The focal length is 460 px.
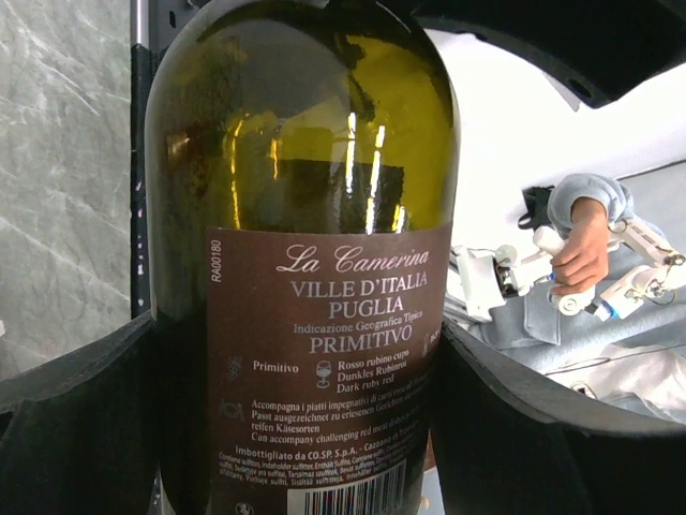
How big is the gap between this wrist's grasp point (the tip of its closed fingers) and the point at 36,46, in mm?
242

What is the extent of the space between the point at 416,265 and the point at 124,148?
0.267m

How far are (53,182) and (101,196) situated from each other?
29 millimetres

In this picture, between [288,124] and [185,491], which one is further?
[185,491]

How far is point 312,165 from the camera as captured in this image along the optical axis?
0.081 meters

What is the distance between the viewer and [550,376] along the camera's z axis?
0.952 meters

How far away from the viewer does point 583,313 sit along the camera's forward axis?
0.957m

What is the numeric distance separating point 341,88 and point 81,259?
22.1 cm

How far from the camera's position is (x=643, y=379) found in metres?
0.838

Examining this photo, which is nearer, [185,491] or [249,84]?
[249,84]

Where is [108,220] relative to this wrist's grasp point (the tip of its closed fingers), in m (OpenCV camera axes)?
(-0.128, -0.041, 0.122)

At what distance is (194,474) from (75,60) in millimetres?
282

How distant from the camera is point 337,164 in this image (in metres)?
0.082

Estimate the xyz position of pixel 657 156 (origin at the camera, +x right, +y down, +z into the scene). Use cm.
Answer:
(137.6, -44.4, 207.3)

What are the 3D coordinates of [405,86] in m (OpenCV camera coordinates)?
(0.012, -0.032, 0.088)

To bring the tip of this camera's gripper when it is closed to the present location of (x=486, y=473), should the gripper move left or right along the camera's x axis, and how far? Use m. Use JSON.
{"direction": "right", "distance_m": 0.040}

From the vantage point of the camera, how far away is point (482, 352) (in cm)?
10.5

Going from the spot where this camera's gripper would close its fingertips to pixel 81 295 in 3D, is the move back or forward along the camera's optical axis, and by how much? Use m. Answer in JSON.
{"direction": "forward", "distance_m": 0.093}

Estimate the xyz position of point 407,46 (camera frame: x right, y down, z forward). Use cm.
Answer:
(1.3, -4.2, 9.2)

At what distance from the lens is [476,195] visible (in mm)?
2047

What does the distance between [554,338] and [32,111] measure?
0.953 metres

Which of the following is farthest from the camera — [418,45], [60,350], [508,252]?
[508,252]

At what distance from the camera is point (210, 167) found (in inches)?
3.24

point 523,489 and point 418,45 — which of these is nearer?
point 523,489

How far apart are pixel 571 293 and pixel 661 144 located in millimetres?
1570

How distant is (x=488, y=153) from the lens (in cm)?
177.4

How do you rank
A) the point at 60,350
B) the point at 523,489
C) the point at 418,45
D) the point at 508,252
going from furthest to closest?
the point at 508,252 > the point at 60,350 > the point at 418,45 > the point at 523,489
